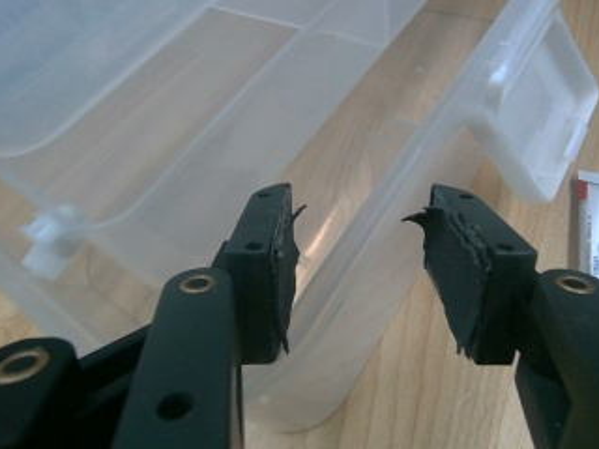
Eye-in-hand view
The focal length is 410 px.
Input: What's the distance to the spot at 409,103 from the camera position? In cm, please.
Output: 26.4 cm
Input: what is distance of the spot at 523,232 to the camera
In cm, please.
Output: 19.6 cm
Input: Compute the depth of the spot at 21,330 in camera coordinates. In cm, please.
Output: 23.5 cm
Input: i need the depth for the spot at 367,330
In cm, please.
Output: 18.2 cm
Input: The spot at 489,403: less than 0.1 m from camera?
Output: no
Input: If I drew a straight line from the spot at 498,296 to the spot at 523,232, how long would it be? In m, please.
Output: 0.148 m
